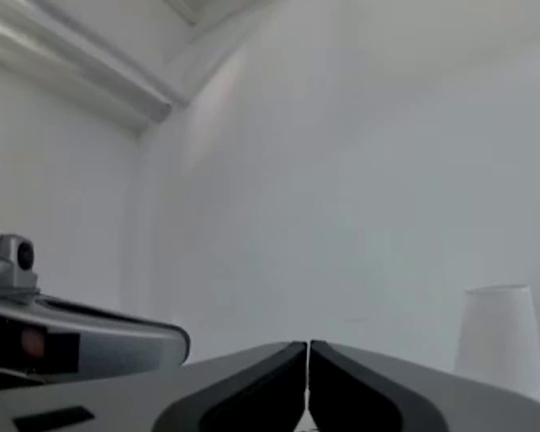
Tell me the distance from the viewpoint to point [391, 132].
Its depth is about 63.5 cm.

Estimate the true distance between point [399, 69] and point [212, 12].
About 180.3 cm, straight-line.

What's the z-distance of point [158, 31] from the camera?
Roughly 159.2 cm from the viewpoint.

What's the difference between how far point [214, 270] is and how far point [428, 90] is from the camera?
Around 31.0 cm, I think.

What's the depth of point [399, 69] in this frame?
That's 65.5 cm.

Camera distance of point [212, 12]?
Its depth is about 167.3 cm.

